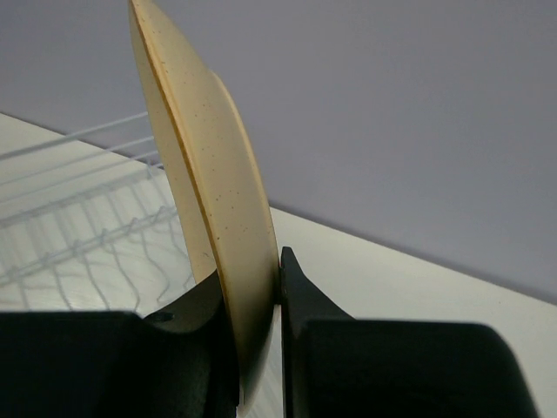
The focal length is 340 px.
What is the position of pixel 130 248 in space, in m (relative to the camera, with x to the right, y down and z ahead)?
(-0.182, 0.047, 0.423)

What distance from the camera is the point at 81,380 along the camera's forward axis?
3.1 centimetres

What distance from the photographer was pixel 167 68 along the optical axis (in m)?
0.09

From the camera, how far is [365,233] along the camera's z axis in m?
0.53

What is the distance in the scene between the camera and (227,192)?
96mm

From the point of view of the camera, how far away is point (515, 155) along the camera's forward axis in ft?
1.06

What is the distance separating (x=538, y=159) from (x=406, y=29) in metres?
0.20

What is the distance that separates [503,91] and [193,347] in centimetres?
30.7

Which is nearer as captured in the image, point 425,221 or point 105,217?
point 105,217

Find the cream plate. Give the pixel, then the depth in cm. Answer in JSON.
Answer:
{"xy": [209, 174], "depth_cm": 8.9}

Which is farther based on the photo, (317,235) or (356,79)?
(317,235)

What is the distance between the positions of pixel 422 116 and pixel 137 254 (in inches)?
13.98

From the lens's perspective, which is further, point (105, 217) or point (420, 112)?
point (105, 217)

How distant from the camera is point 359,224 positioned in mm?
510

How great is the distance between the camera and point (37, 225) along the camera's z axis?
400mm

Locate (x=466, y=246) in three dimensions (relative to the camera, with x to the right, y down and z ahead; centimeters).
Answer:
(28.6, 5.4, 51.2)

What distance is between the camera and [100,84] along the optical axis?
1.153ft

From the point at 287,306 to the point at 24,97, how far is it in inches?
18.22
